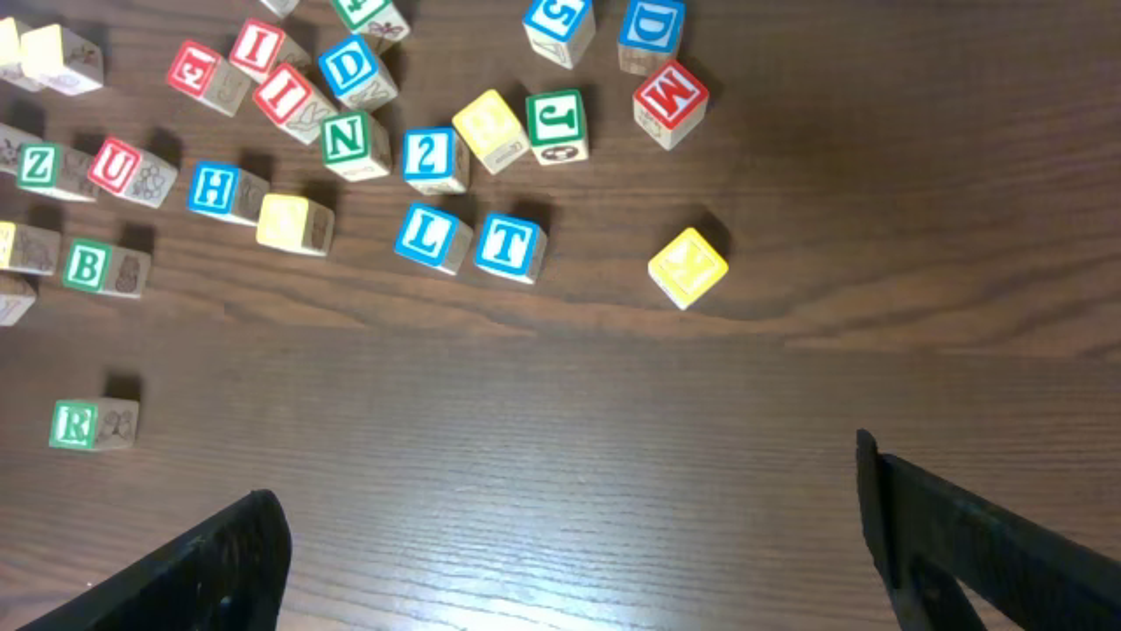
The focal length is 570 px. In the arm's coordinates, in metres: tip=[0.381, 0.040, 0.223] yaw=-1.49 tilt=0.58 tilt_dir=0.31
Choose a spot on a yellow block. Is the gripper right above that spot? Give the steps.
Yellow block: pixel (687, 265)
Where the gripper would land: (616, 431)
Error right in the picture: about 0.038 m
Error up in the picture: about 0.086 m
Picture right, in the arm's axes = (cos(yaw), sin(yaw)) = (cos(-1.49), sin(-1.49)) = (0.081, -0.997)
Picture up, in the arm's axes = (-sin(yaw), cos(yaw)) = (0.997, 0.081)
Move = error right * picture right + error up * picture up = 0.038 * (0.081, -0.997) + 0.086 * (0.997, 0.081) = (0.089, -0.031) m
Goal = tip + move = (0.381, 0.040) + (0.089, -0.031) = (0.470, 0.009) m
Length of the move = sqrt(0.089^2 + (-0.031)^2) = 0.094 m
Lined up (within 0.02 m)? 0.094 >= 0.02, so no
